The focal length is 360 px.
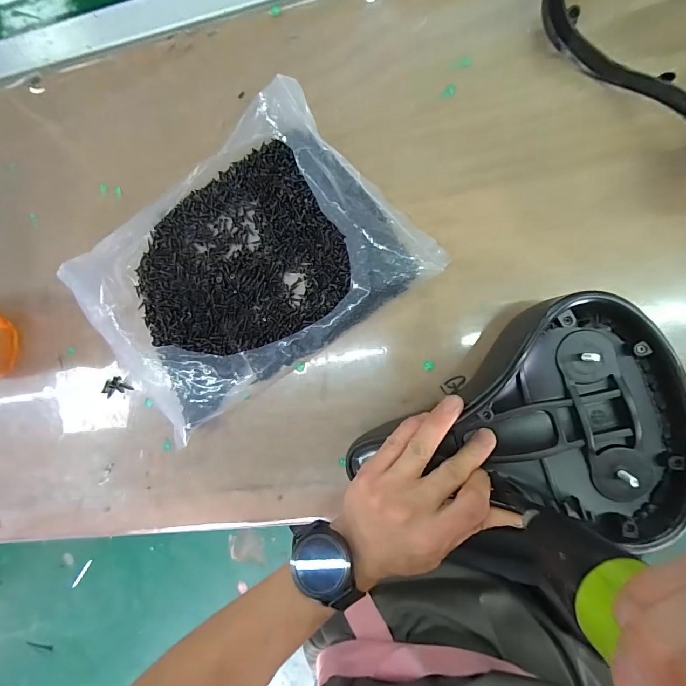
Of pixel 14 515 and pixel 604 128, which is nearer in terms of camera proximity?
pixel 604 128

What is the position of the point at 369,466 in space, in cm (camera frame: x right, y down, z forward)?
(1.9, 9.1, 26.8)

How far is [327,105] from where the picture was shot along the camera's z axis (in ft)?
1.14

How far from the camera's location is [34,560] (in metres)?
1.16

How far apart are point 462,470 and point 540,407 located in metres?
0.08

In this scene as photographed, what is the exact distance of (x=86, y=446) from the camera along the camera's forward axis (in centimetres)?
39.5

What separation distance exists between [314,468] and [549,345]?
23.9cm

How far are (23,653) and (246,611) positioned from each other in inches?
66.81

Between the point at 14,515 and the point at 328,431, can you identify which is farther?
the point at 14,515

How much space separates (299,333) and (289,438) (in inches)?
4.20

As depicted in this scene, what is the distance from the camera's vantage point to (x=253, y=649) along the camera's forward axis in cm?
26.6

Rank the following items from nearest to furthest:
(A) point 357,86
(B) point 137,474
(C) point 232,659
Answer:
(C) point 232,659 < (A) point 357,86 < (B) point 137,474

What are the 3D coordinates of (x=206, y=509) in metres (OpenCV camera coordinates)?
(-0.140, 0.171, 0.373)

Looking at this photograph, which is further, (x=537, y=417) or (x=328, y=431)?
(x=328, y=431)

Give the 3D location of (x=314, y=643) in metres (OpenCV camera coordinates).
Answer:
(-0.030, 0.311, 0.376)

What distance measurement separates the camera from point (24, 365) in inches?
16.04

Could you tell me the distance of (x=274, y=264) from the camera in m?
0.35

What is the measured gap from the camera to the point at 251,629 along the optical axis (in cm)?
27.2

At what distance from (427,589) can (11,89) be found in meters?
0.69

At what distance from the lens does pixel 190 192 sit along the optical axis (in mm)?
365

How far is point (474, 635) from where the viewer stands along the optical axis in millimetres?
334

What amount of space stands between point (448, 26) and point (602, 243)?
0.774 ft

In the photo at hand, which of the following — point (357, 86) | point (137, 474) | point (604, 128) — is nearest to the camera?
point (604, 128)
